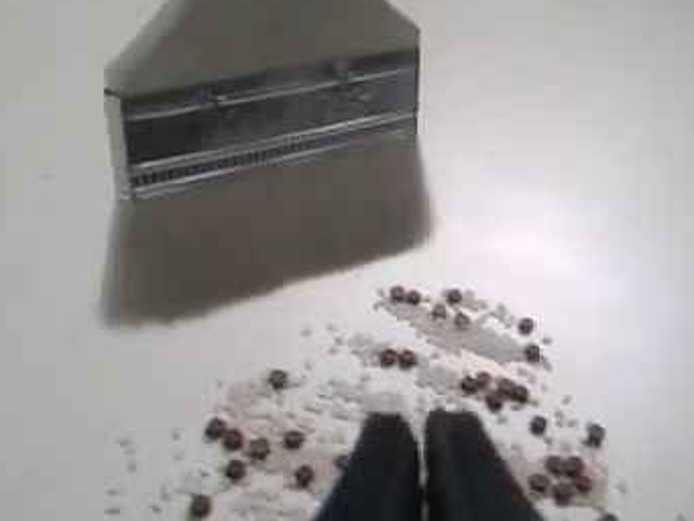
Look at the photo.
Question: How far does the beans at pixel (469, 381) lie from the point of view of this shot? Answer in a sentence.
Answer: That's 42.7 centimetres.

Question: How far is the spot at (686, 216) to the brush at pixel (271, 123)? Answer in a sentence.
Answer: It's about 24.6 centimetres.

Question: Give the 3D distance separating the spot at (361, 275) and the beans at pixel (469, 381). Answer in a sentence.
Answer: I get 7.9 centimetres.

Question: is the brush at pixel (271, 123) closer than 75 centimetres to the camera
Answer: Yep.

Question: From this vantage point, how far off is the spot at (589, 11)? Tell me briefly.
Answer: 76.7 centimetres or so.

Question: Let me know whether the spot at (151, 430) is farther from the camera than 65 centimetres.
Answer: Nope.

Question: Measure the straight-line distance from the spot at (589, 11) to the spot at (151, 430). Tell me briefly.
Answer: 53.1 centimetres

